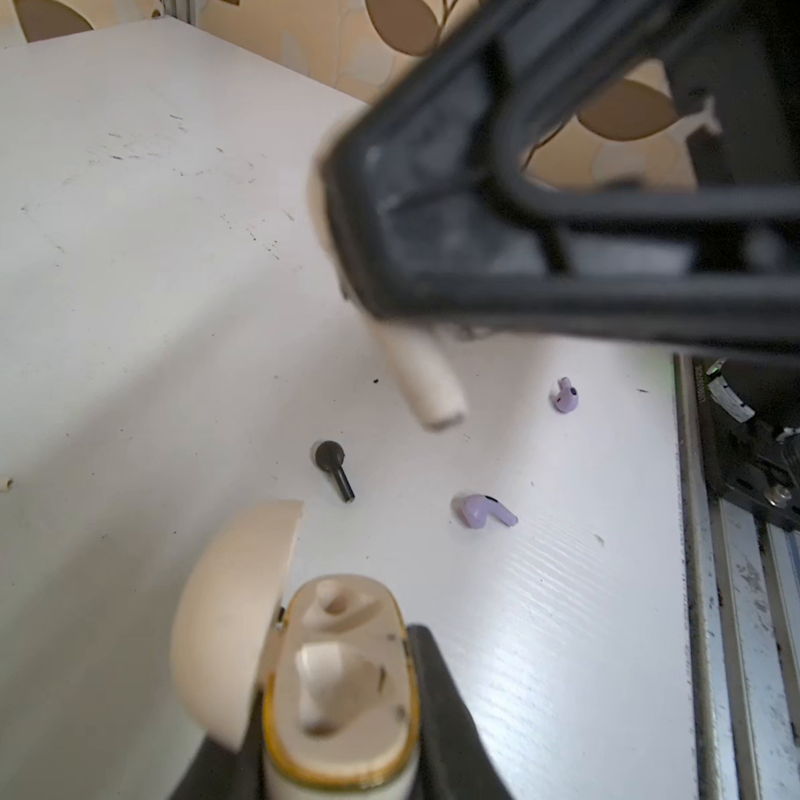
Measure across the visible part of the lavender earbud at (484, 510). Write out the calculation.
Physical size ~ 2.8 cm
Edge pixels: (458, 513), (507, 509)
Apparent size = sqrt((507 - 458)**2 + (513 - 509)**2) = 49 px
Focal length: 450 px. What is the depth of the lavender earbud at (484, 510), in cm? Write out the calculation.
Depth = focal length * physical size / apparent size = 450 * 2.8 / 49 = 25.7 cm
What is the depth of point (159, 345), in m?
0.273
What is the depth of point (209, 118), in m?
0.464
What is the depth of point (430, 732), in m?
0.062
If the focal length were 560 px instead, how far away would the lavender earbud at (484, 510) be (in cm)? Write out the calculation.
Depth = focal length * physical size / apparent size = 560 * 2.8 / 49 = 32.0 cm
